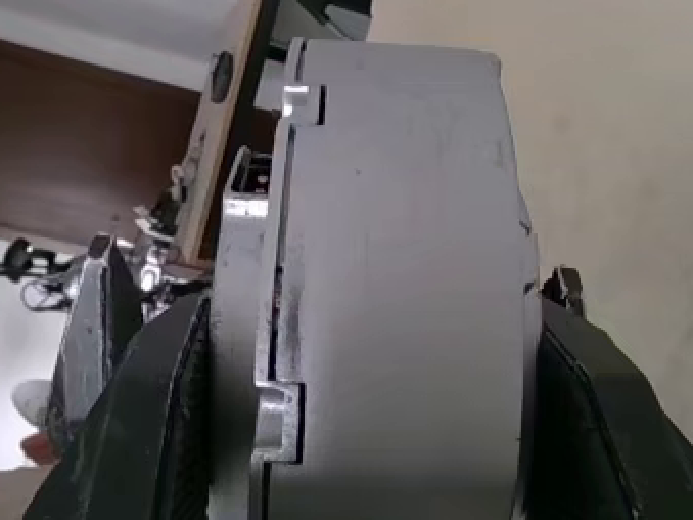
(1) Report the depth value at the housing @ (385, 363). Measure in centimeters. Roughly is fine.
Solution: 8 centimeters
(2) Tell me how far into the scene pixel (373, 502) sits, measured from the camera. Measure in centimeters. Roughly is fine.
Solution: 8 centimeters
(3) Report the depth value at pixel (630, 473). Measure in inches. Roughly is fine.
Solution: 3 inches
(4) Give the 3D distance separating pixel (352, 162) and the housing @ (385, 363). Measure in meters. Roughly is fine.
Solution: 0.02 meters
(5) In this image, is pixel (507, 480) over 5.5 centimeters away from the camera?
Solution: Yep
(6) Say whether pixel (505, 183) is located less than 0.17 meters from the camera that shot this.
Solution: Yep
